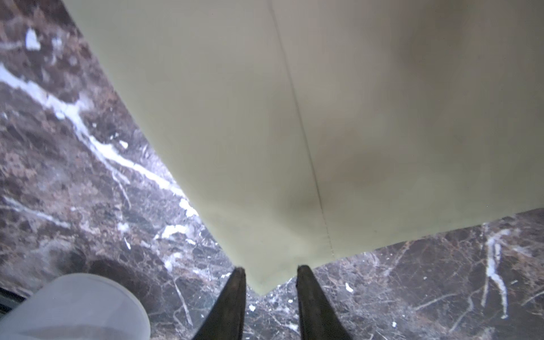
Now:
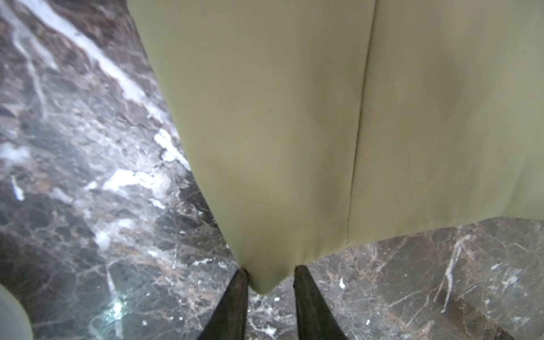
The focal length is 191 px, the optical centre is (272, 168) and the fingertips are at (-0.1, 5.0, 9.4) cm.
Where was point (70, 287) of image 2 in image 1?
[159, 293]
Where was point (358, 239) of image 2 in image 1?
[346, 251]
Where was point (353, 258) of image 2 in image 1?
[352, 265]
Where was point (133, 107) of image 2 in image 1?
[165, 192]
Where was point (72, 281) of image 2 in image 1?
[160, 290]
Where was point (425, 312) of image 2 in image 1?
[474, 317]
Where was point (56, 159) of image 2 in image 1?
[139, 226]
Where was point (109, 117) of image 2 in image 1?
[156, 199]
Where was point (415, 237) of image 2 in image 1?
[421, 239]
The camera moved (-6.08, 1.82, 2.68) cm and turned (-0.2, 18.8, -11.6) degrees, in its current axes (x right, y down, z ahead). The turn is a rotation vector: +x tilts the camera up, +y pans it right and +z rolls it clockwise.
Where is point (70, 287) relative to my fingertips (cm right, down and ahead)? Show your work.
Same point in image 1: (159, 293)
Lens distortion: small
Without the rotation = (159, 293) rotated by (0.2, -18.8, 11.6) degrees = (14, 294)
Shift in x = 14 - 70 = -56 px
Pixels from centre = 14 - 272 = -258 px
Depth = (focal length × move right - pixels from centre × move ahead) / shift = (191 × (-6.08) - (-258) × 2.68) / (-56) = (-1161.28 - (-691.44)) / (-56) = -469.84 / (-56) = 8.4 cm
Right of the camera ≈ -8.9 cm
Down from the camera ≈ 4.9 cm
From the fingertips = (right, down, depth) - fingertips = (-8.9, 4.9, 8.4) - (-0.1, 5.0, 9.4) = (-8.8, -0.1, -1.0) cm
Between the fingers? no
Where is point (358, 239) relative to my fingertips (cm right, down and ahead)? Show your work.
Same point in image 1: (346, 251)
Lens distortion: small
Without the rotation = (346, 251) rotated by (0.2, -18.8, 11.6) degrees = (264, 252)
Shift in x = 264 - 358 = -94 px
Pixels from centre = 264 - 272 = -8 px
Depth = (focal length × move right - pixels from centre × move ahead) / shift = (191 × (-6.08) - (-8) × 2.68) / (-94) = (-1161.28 - (-21.44)) / (-94) = -1139.84 / (-94) = 12.1 cm
Right of the camera ≈ 5.5 cm
Down from the camera ≈ 4.2 cm
From the fingertips = (right, down, depth) - fingertips = (5.5, 4.2, 12.1) - (-0.1, 5.0, 9.4) = (5.6, -0.8, 2.7) cm
Between the fingers? no
